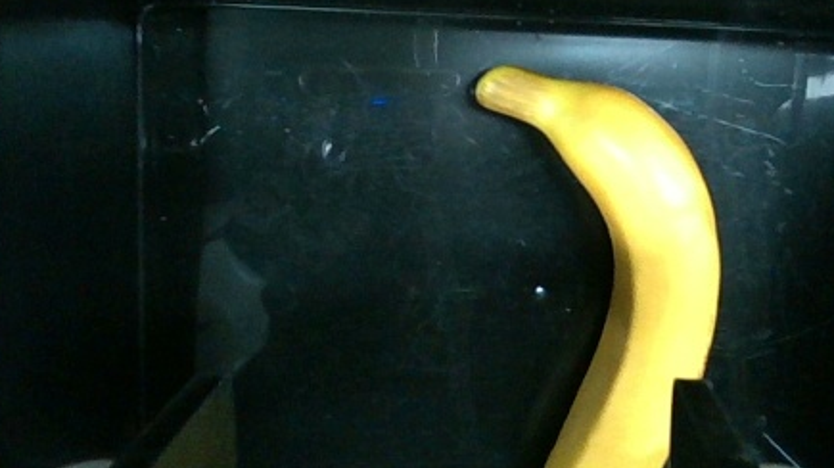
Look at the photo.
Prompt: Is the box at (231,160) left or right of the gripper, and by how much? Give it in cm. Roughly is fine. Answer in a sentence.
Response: The sideways correction needed to align the end effector with the box at (231,160) is 9 cm left.

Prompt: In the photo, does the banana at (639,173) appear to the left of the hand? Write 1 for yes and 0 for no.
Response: 0

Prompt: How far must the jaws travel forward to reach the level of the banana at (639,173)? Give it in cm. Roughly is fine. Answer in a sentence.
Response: The gripper's remaining advance to be level with the banana at (639,173) is 10 cm.

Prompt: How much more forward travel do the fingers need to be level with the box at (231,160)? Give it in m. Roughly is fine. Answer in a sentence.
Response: Counting only the direction the gripper points, the box at (231,160) is ahead of the jaw tips by 0.11 m.

